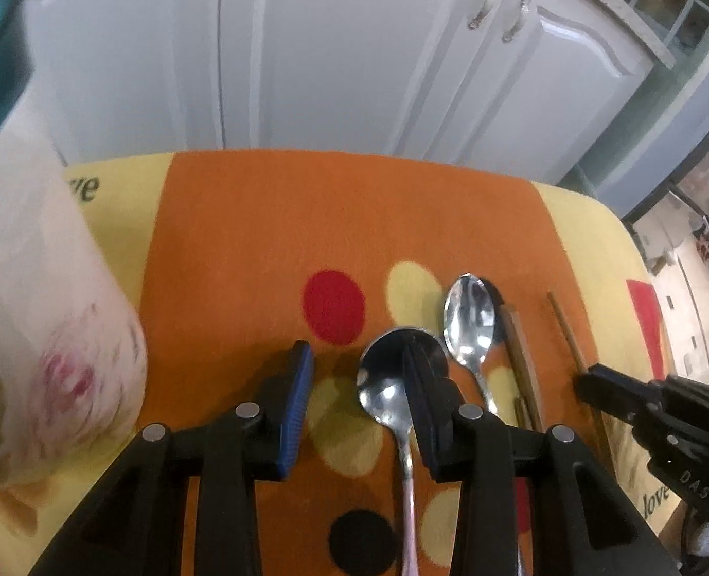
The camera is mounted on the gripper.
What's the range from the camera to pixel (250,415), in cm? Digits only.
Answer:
7.7
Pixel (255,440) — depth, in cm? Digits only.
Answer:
7.3
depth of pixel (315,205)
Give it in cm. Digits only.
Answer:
16.3
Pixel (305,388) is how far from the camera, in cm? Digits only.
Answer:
10.3
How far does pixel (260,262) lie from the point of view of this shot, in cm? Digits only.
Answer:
14.3
